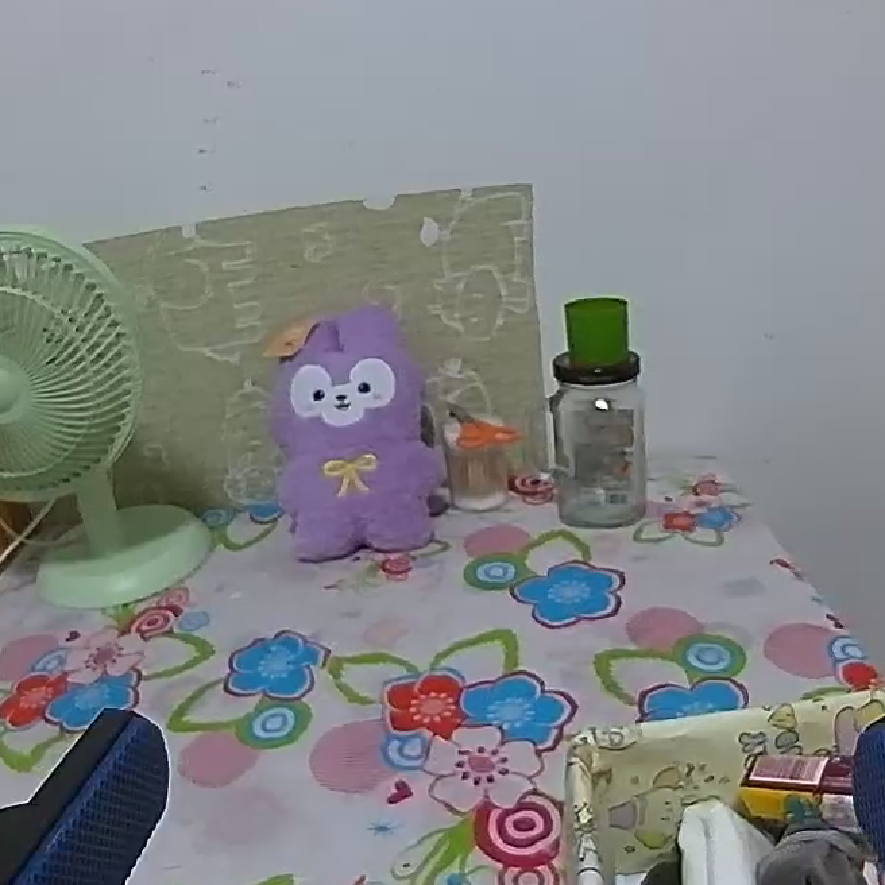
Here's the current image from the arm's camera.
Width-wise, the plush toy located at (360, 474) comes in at thirteen centimetres.
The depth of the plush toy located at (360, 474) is sixty-eight centimetres.
